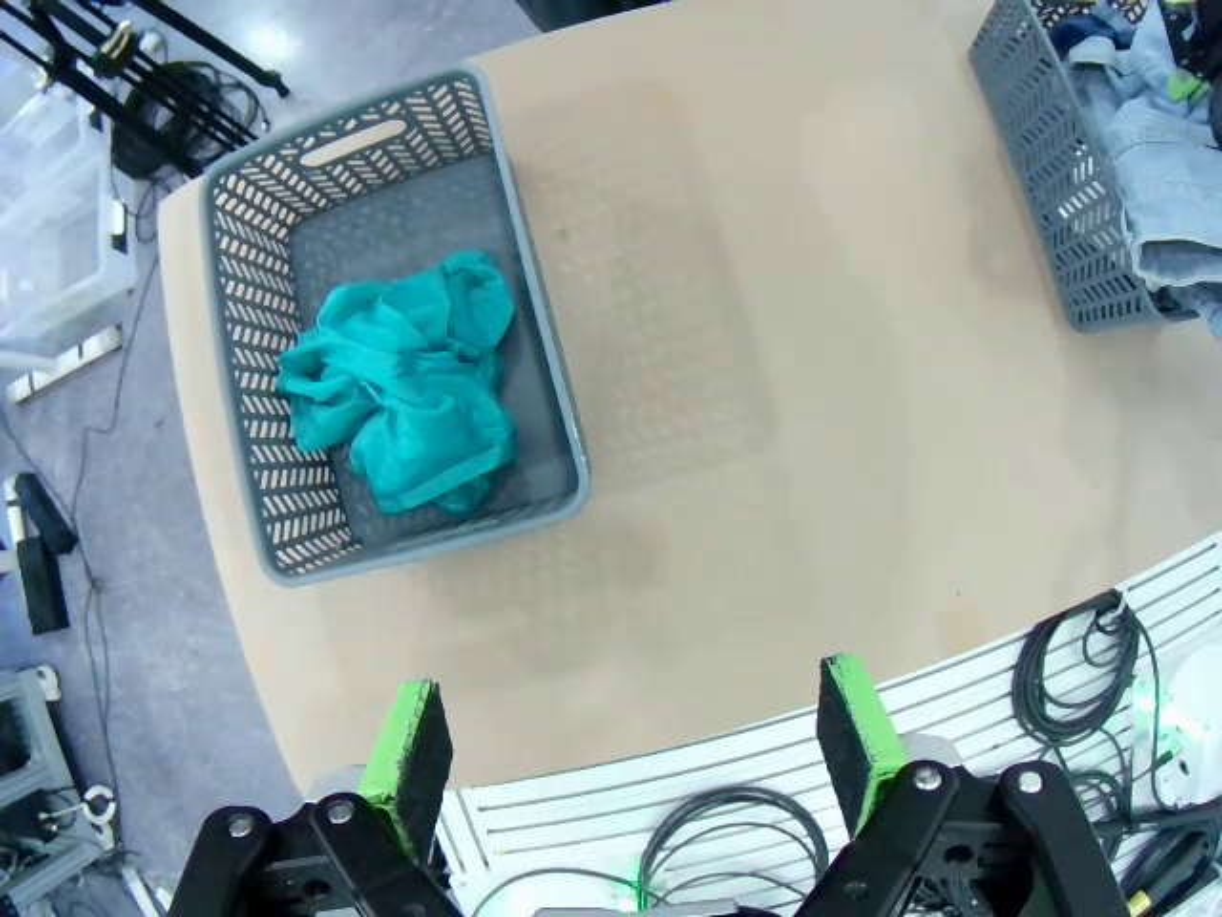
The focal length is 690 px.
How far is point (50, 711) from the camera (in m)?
1.478
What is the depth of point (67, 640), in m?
1.469
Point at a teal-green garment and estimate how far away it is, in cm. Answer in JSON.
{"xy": [396, 371], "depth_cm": 39.9}
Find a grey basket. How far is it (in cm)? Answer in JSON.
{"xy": [392, 182], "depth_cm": 51.7}
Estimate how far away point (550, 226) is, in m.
0.518
